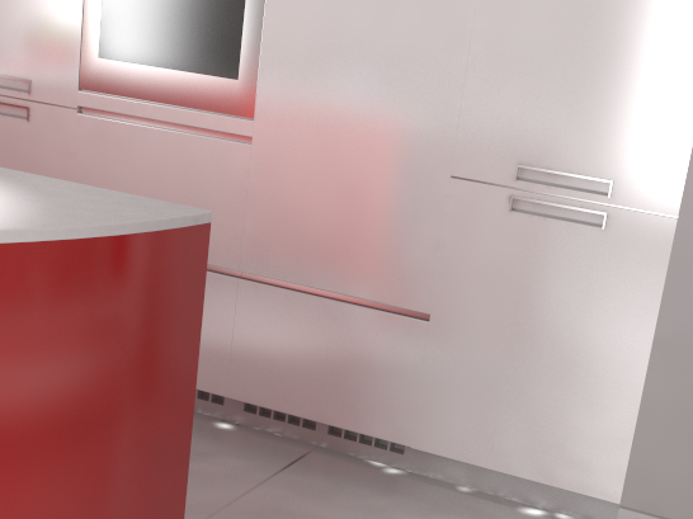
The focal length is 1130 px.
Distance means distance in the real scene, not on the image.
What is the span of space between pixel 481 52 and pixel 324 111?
47cm

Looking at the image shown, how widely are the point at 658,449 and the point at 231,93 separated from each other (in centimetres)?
153

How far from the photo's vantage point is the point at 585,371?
9.53 feet

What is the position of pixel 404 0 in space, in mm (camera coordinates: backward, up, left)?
(-2984, 670, -151)

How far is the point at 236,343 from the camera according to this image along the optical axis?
3.33m

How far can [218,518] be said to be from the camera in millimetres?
2761

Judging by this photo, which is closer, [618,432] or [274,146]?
[618,432]

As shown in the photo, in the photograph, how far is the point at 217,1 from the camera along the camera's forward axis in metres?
3.21

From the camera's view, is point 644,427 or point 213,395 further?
point 213,395

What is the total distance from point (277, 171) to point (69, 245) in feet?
5.22

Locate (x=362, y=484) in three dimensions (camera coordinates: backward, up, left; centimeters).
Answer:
(-308, -62, -4)

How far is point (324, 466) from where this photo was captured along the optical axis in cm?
318

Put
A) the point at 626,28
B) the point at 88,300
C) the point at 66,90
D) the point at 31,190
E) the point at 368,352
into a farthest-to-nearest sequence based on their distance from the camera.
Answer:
the point at 66,90
the point at 368,352
the point at 626,28
the point at 31,190
the point at 88,300

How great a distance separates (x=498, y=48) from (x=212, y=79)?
33.2 inches

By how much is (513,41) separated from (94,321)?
1.56 meters

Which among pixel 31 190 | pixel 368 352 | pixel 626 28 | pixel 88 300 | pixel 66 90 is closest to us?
pixel 88 300

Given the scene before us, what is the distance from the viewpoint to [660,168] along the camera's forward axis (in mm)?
2765

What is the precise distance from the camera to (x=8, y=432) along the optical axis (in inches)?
64.3

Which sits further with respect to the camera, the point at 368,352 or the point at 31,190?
the point at 368,352

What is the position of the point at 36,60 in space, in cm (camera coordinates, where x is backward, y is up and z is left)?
(-349, 60, 93)

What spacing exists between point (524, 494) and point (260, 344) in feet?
2.88

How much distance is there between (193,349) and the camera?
6.36 feet

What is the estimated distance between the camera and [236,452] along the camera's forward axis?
3.20 m
